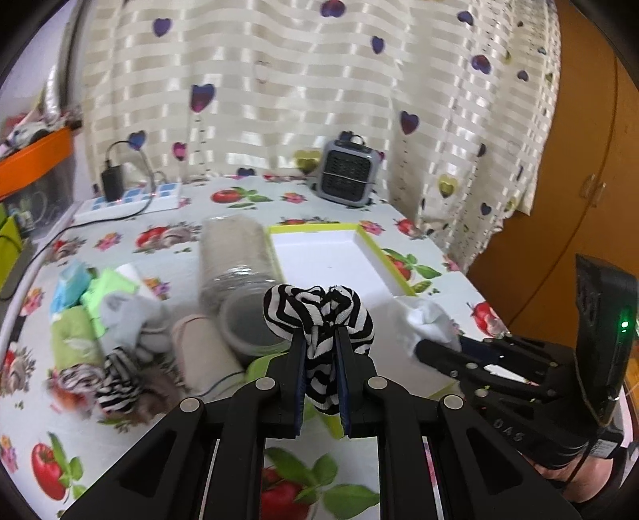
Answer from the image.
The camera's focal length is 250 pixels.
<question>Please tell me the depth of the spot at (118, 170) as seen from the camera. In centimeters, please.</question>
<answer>33.2 centimeters</answer>
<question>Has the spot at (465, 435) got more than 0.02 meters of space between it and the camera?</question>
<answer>yes</answer>
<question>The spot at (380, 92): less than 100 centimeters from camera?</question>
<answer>yes</answer>
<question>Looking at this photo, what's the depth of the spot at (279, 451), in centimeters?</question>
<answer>16.3 centimeters</answer>
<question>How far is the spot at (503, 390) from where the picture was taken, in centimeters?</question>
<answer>9.9 centimeters</answer>
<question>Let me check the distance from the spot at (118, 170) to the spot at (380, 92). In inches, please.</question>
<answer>24.5 inches</answer>
